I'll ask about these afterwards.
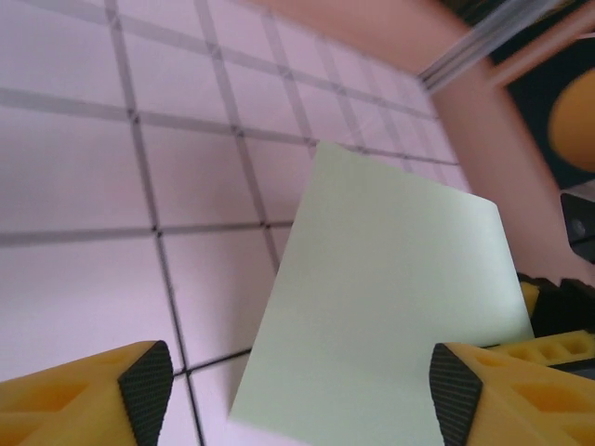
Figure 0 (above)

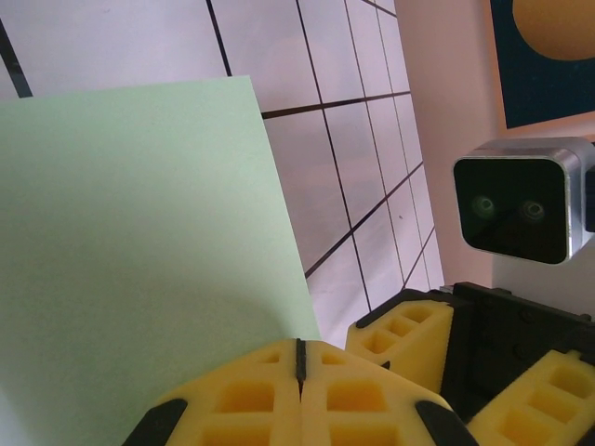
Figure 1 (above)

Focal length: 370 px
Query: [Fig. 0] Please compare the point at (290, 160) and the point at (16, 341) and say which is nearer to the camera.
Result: the point at (16, 341)
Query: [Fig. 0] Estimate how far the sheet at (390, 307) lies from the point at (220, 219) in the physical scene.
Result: 17.7 centimetres
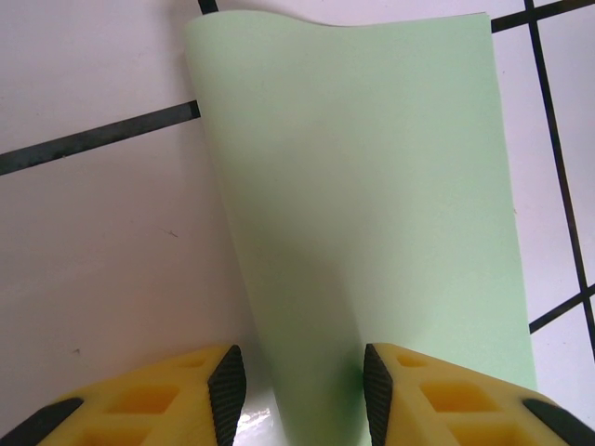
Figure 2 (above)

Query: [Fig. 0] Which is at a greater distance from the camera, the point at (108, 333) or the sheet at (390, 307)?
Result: the point at (108, 333)
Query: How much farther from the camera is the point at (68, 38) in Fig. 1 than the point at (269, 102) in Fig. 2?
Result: 3.1 centimetres
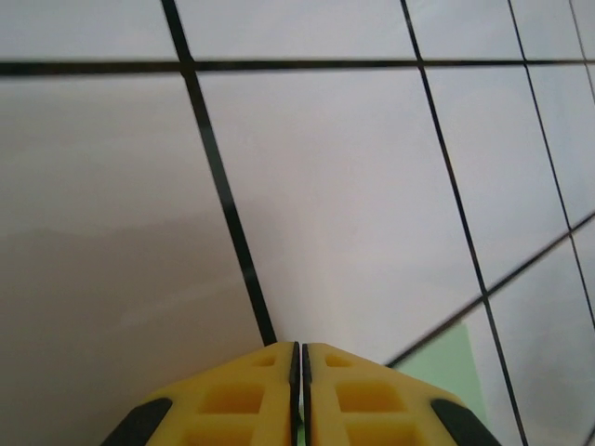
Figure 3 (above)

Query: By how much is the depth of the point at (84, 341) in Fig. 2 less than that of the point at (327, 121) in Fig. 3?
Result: 3.6 centimetres
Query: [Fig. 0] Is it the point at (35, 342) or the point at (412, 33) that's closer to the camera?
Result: the point at (35, 342)
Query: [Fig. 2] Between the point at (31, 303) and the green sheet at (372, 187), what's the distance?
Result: 8.5 centimetres
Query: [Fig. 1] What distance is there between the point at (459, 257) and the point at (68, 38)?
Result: 64.7 centimetres
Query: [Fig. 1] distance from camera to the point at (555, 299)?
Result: 14.4 centimetres
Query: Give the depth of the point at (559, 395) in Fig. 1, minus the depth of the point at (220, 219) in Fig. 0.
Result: -20.9 centimetres
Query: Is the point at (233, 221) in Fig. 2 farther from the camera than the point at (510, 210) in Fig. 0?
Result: no
